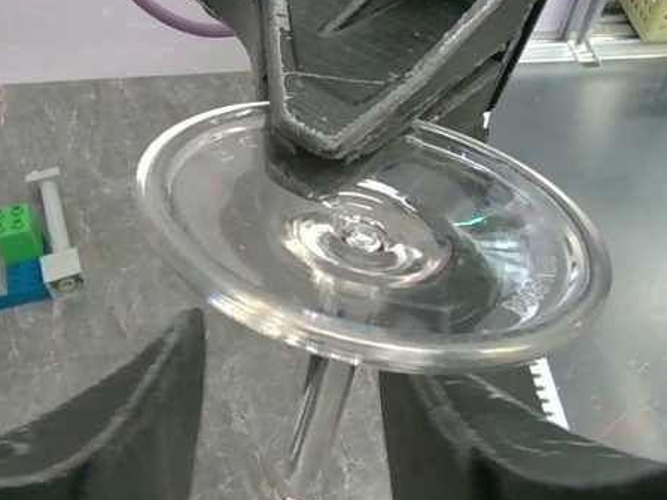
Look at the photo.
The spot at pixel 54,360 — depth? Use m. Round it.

The spot at pixel 54,360 sits about 0.52 meters away.

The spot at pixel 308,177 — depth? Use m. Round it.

The spot at pixel 308,177 sits about 0.11 meters away.

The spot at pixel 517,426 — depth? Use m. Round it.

The spot at pixel 517,426 sits about 0.09 meters away.

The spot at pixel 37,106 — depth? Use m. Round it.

The spot at pixel 37,106 sits about 0.71 meters away.

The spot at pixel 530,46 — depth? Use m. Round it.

The spot at pixel 530,46 sits about 0.81 meters away.

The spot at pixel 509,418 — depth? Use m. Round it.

The spot at pixel 509,418 sits about 0.09 meters away.

